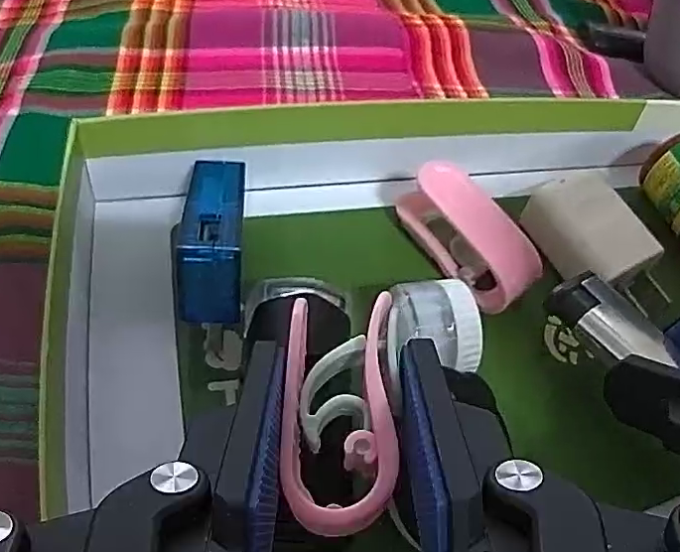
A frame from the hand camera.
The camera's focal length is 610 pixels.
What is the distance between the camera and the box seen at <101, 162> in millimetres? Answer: 175 millimeters
